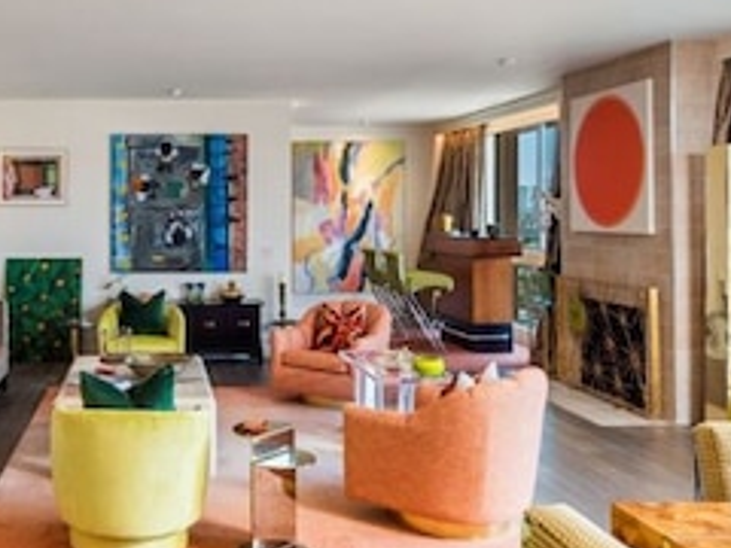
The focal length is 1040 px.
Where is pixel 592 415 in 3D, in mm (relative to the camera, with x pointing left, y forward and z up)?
(-1626, 8023, -1058)

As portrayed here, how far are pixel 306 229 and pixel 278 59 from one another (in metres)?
6.06

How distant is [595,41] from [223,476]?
3935 millimetres

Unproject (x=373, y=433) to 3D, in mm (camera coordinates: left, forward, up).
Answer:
(-23, 4918, -754)

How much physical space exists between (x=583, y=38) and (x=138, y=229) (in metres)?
4.65

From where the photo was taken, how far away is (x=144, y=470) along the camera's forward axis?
4.03 meters

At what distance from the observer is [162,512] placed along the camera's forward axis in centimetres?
410

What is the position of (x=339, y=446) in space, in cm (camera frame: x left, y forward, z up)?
(18, 661, -110)

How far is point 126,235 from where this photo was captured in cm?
1001

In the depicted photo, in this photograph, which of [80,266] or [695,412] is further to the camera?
[80,266]

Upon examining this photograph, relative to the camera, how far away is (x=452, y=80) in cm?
939

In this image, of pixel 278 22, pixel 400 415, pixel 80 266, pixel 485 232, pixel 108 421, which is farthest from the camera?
pixel 485 232

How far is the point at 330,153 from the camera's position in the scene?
1384cm

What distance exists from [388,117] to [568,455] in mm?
6772

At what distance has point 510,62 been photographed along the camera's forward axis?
8357mm

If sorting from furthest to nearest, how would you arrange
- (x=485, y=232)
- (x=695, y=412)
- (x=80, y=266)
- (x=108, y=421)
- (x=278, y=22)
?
(x=485, y=232)
(x=80, y=266)
(x=695, y=412)
(x=278, y=22)
(x=108, y=421)

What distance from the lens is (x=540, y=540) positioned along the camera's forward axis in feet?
6.04

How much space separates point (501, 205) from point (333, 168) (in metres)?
2.43

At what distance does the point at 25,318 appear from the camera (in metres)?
9.76

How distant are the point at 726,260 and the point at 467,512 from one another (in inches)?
131

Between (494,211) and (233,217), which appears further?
(494,211)

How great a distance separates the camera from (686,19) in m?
6.81

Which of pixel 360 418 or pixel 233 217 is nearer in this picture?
pixel 360 418
